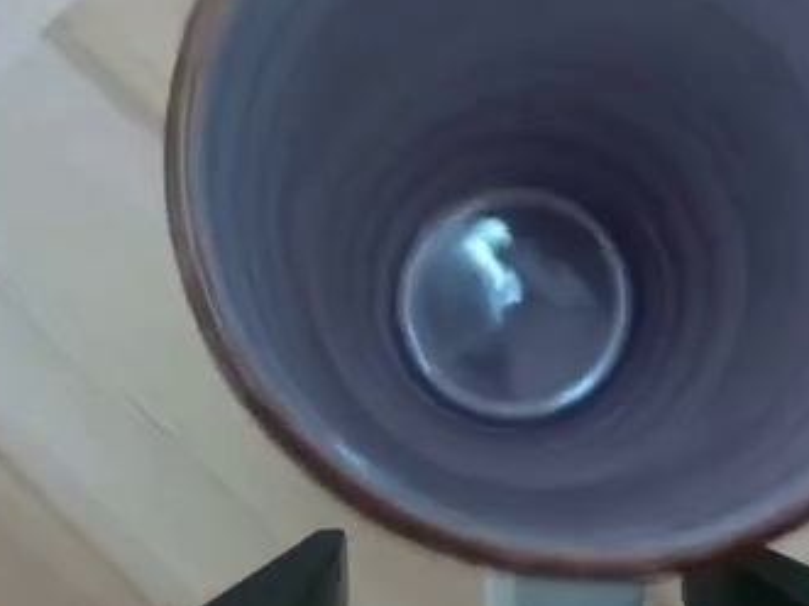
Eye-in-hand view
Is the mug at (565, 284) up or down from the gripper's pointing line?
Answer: Up
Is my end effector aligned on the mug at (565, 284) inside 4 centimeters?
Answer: Yes
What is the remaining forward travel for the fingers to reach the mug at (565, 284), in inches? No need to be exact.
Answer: Roughly 3 inches
